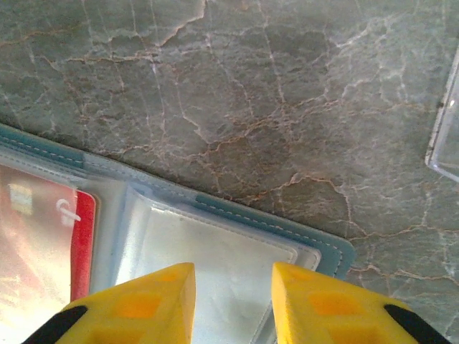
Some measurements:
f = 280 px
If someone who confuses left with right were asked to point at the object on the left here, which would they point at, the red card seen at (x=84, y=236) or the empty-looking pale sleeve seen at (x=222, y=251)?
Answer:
The empty-looking pale sleeve
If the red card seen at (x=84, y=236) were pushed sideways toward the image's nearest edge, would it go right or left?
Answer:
Left
